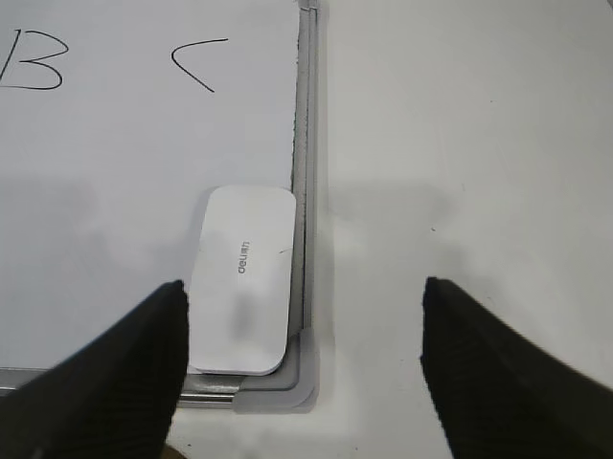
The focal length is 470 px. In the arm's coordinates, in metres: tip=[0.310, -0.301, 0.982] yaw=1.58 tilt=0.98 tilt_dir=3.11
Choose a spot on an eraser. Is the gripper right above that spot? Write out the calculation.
Eraser: at (242, 280)
Spot straight below the gripper: (281, 422)
Error right in the image ≈ -0.026 m
Error up in the image ≈ 0.076 m
Image right, in the arm's axes = (cos(yaw), sin(yaw)) = (cos(1.58), sin(1.58)) = (-0.009, 1.000)
Image up, in the arm's axes = (-sin(yaw), cos(yaw)) = (-1.000, -0.009)
Move = error right × image right + error up × image up = -0.026 × (-0.009, 1.000) + 0.076 × (-1.000, -0.009) = (-0.076, -0.027) m
Target = tip + move = (0.310, -0.301) + (-0.076, -0.027) = (0.234, -0.328) m
Distance to move = √((-0.076)² + (-0.027)²) = 0.081 m
Lined up (within 0.02 m)? 0.081 ≥ 0.02, so no
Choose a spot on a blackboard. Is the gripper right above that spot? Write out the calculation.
Blackboard: at (144, 142)
Spot straight below the gripper: (281, 422)
Error right in the image ≈ -0.119 m
Error up in the image ≈ 0.220 m
Image right, in the arm's axes = (cos(yaw), sin(yaw)) = (cos(1.58), sin(1.58)) = (-0.009, 1.000)
Image up, in the arm's axes = (-sin(yaw), cos(yaw)) = (-1.000, -0.009)
Move = error right × image right + error up × image up = -0.119 × (-0.009, 1.000) + 0.220 × (-1.000, -0.009) = (-0.219, -0.121) m
Target = tip + move = (0.310, -0.301) + (-0.219, -0.121) = (0.091, -0.422) m
Distance to move = √((-0.219)² + (-0.121)²) = 0.250 m
Lined up (within 0.02 m)? 0.250 ≥ 0.02, so no
